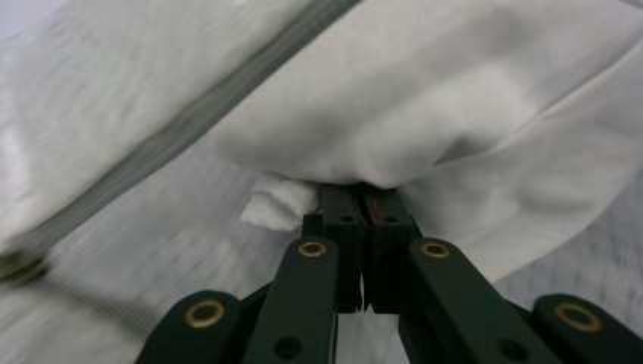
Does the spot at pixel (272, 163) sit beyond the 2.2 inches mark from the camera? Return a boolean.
true
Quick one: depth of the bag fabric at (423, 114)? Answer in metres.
The camera is 0.091 metres from the bag fabric at (423, 114).
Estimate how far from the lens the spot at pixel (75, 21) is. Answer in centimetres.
Around 19.4 centimetres.
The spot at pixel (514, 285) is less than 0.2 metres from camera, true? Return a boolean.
true
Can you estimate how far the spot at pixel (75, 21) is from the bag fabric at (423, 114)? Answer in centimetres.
21.6 centimetres
